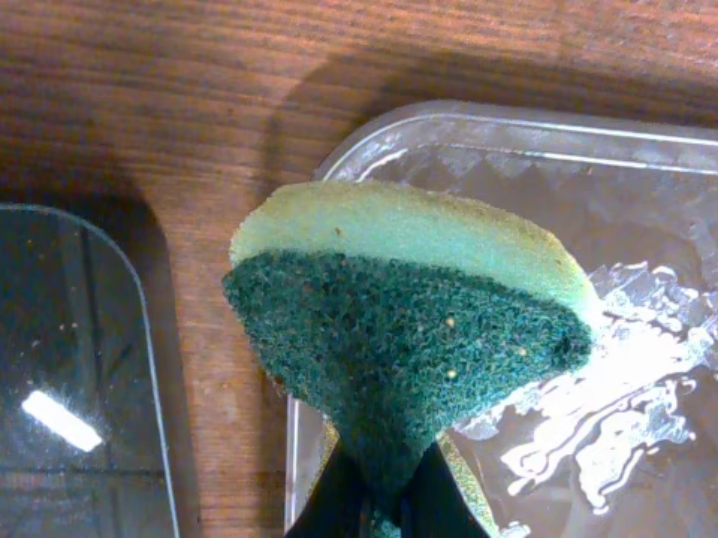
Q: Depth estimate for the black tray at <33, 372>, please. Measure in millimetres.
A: 193 mm
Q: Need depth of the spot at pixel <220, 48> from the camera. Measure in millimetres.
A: 154 mm
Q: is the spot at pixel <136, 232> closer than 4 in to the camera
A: no
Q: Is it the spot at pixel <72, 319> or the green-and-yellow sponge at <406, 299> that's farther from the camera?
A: the spot at pixel <72, 319>
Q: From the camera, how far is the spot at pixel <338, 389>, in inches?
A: 2.9 in
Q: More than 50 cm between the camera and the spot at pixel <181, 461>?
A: no
